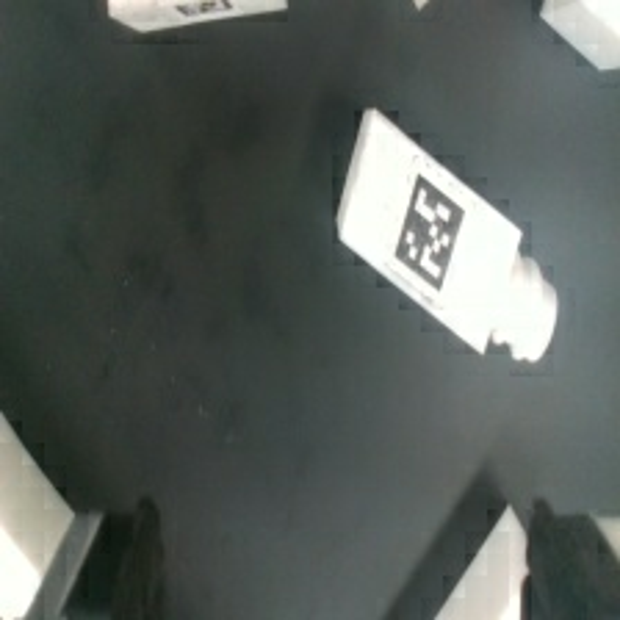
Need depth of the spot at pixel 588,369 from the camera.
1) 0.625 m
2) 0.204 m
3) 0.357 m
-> 2
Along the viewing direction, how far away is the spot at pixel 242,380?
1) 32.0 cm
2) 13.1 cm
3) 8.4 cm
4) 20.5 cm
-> 4
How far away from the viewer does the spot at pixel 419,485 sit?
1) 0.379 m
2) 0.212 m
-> 2
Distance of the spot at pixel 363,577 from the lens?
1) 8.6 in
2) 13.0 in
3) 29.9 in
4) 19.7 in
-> 1
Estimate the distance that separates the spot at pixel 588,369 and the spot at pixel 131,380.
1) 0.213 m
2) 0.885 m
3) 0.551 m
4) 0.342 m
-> 1
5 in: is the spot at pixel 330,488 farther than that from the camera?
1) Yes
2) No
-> 1
